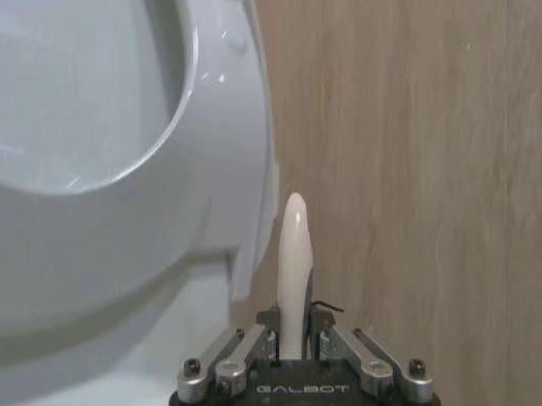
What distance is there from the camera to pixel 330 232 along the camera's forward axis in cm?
61.4

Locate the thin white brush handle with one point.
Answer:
(294, 263)

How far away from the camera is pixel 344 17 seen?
2.055 feet

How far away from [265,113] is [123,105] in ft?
0.428

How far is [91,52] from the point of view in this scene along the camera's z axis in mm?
296

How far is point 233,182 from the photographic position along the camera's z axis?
31.3 centimetres

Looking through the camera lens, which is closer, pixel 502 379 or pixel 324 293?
pixel 502 379

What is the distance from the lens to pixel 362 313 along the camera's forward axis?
56.2cm

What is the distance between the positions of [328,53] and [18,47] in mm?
506

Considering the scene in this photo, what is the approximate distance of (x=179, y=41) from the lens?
0.316 meters

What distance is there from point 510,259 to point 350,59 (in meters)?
0.356

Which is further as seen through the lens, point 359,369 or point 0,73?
point 0,73

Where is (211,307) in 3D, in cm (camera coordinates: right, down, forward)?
(-5.8, 7.6, 32.3)

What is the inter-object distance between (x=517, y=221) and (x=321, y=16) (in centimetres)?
43.9

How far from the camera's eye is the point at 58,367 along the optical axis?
0.809 feet

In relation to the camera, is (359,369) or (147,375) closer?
(359,369)

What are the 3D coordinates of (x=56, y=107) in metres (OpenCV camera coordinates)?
(-0.169, -0.056, 0.269)

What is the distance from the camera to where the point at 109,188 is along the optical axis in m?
0.229
